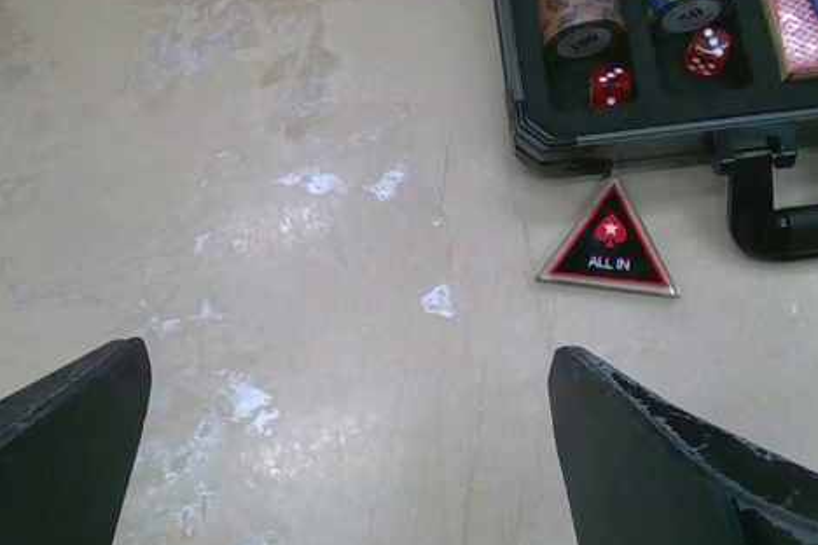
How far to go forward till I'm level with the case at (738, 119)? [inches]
approx. 7.3 inches

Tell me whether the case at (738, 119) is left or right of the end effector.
right

